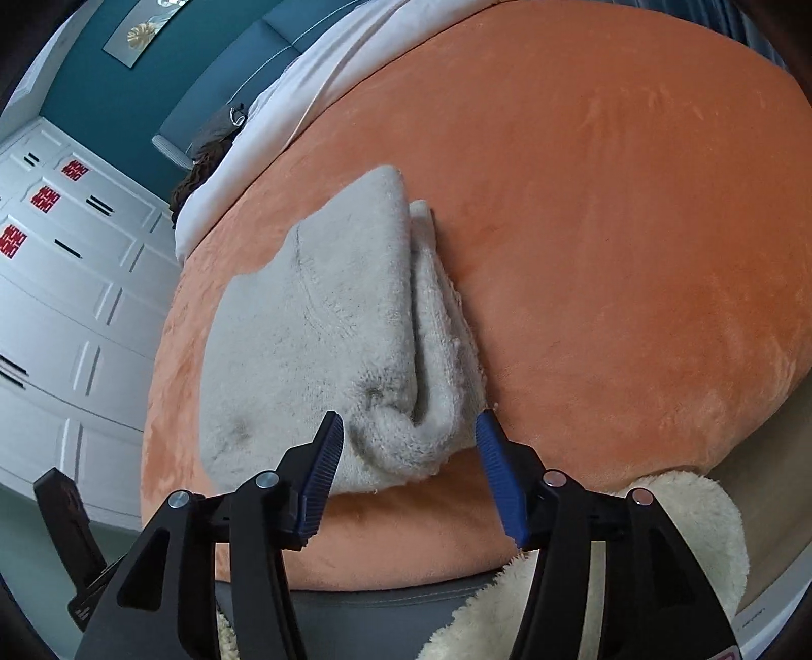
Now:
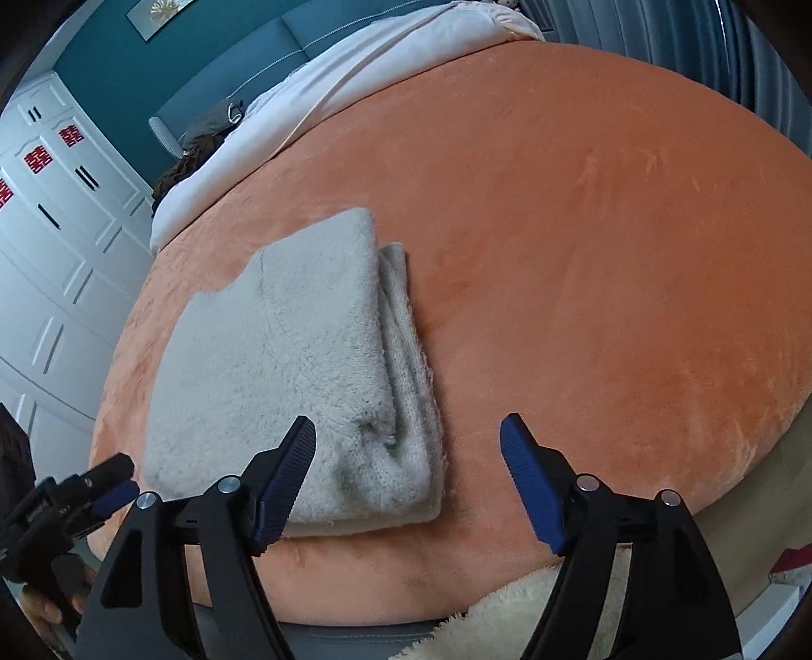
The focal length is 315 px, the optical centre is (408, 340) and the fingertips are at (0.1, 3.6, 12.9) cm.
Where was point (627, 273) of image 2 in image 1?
[643, 200]
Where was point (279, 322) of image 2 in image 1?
[319, 291]
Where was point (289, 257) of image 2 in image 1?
[322, 226]
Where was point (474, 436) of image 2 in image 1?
[517, 368]
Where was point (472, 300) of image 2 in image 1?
[499, 242]
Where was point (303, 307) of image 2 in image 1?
[340, 272]
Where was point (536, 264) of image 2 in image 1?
[555, 202]
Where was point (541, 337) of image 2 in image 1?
[569, 267]
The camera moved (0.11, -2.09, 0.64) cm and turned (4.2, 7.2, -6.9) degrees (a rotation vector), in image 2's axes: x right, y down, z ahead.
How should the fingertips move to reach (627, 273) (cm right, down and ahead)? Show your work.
Match in image 1: (643, 200)
Lens distortion: too large to triangulate
Estimated depth ~ 18.1 cm
Right of the camera ~ 15.6 cm
Down from the camera ~ -4.8 cm
Offset = (right, down, depth) - fingertips = (15.6, -4.8, 18.1) - (0.1, 3.6, 12.9) = (15.5, -8.4, 5.2) cm
Would closing now pinch that exact spot? no
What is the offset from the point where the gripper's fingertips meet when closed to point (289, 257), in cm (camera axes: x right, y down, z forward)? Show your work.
Match in image 1: (322, 226)
Lens distortion: too large to triangulate
Estimated depth ~ 23.7 cm
Right of the camera ~ -9.7 cm
Down from the camera ~ -6.8 cm
Offset = (right, down, depth) - fingertips = (-9.7, -6.8, 23.7) - (0.1, 3.6, 12.9) = (-9.8, -10.4, 10.8) cm
Would closing now pinch that exact spot? no
